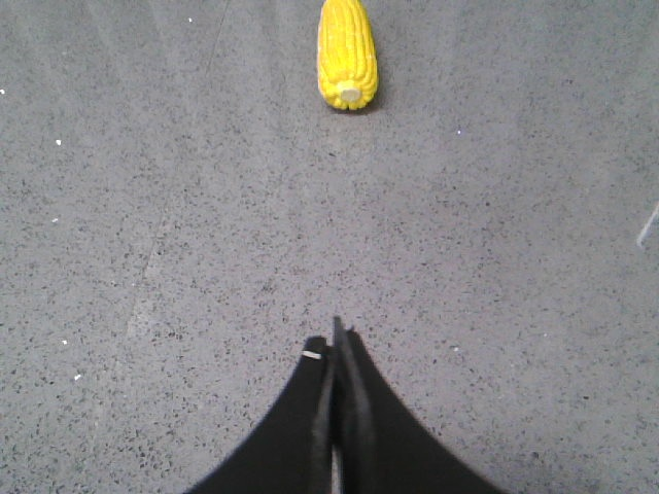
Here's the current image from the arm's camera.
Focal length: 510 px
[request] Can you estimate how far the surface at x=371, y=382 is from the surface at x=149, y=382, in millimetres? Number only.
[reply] 238
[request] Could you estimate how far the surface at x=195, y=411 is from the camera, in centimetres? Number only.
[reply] 28.2
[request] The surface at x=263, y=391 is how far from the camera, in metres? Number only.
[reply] 0.287
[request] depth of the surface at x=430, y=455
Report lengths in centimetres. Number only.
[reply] 6.9
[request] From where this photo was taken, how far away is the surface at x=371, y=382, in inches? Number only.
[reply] 3.5
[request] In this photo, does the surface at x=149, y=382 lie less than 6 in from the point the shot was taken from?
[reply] no
